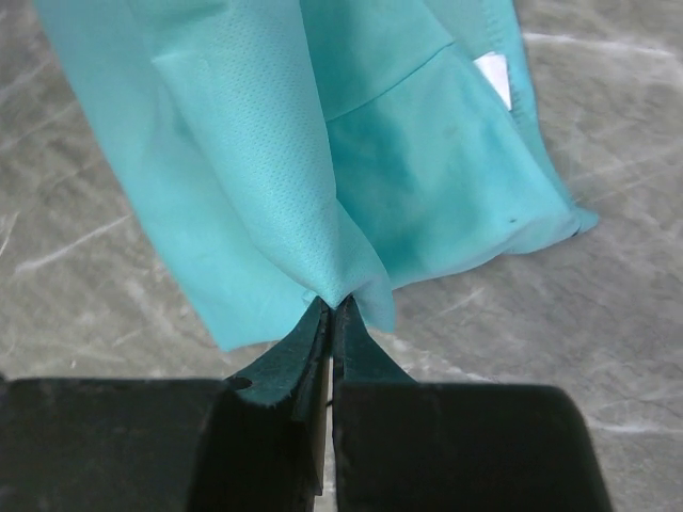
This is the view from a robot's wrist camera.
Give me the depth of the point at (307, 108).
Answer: Maybe 0.132 m.
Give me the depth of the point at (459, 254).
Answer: Maybe 0.204 m.
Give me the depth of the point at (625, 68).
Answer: Maybe 0.184 m.
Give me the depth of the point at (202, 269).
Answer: Maybe 0.255 m.
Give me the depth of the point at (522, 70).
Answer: Maybe 0.191 m.
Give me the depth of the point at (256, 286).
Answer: Maybe 0.242 m.
